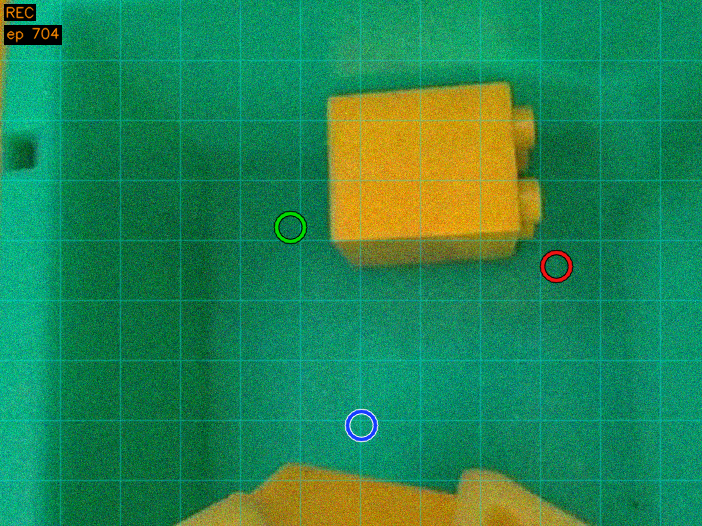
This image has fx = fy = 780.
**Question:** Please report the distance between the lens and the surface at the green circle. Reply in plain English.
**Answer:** 0.192m, roughly.

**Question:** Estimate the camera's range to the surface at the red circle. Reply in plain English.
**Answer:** Depth: 0.182m.

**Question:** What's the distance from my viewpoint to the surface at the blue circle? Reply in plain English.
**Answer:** 0.182m from the camera.

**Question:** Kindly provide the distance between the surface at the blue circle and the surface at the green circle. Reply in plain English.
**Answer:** My estimate is 0.051m.

